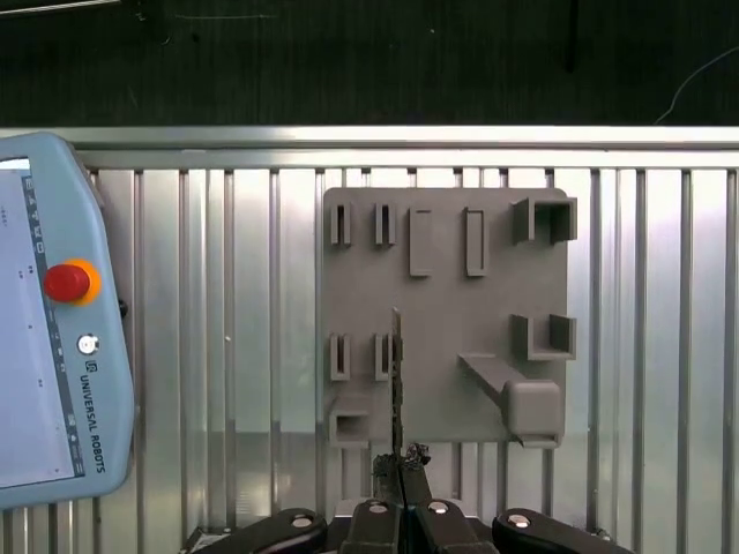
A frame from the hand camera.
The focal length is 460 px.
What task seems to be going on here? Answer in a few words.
Possibly placing parts on a grey fixture board.
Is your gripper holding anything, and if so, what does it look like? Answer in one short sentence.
It seems to be holding a thin, dark, upright strip or blade-like piece seen edge-on.
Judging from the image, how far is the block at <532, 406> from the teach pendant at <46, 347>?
About 0.367m, straight-line.
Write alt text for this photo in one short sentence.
A robot gripper reaches over a grey fixture board on a ribbed metal table, with a blue Universal Robots pendant at the left.
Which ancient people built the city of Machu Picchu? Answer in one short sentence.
Machu Picchu was built by the Inca.
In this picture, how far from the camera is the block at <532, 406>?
0.251m from the camera.
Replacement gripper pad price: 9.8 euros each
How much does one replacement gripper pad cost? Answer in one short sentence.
One replacement gripper pad costs 9.8 euros.
